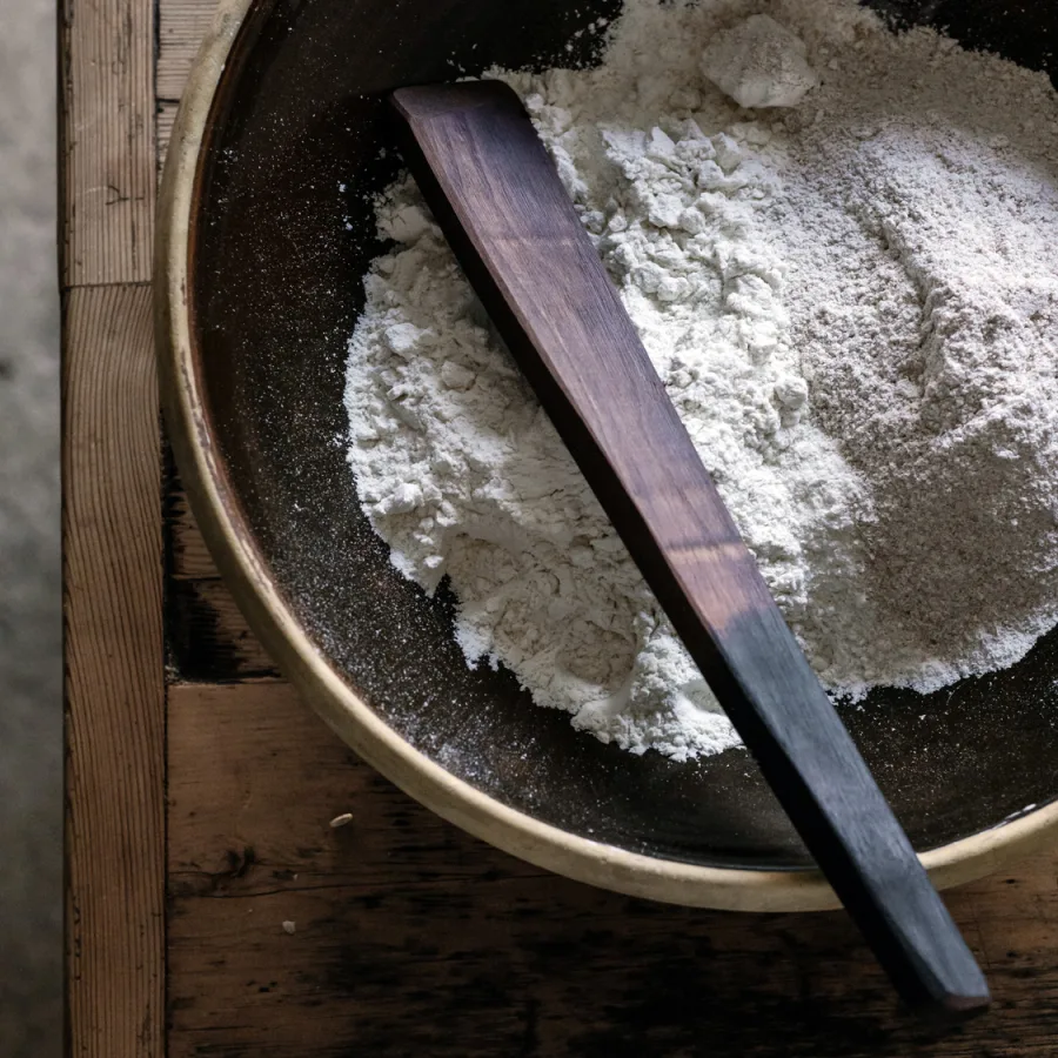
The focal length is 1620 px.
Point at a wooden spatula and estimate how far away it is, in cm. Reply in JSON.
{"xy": [668, 511], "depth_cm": 43.7}
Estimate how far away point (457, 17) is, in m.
0.482
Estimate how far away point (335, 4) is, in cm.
45.6
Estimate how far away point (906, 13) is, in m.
0.500
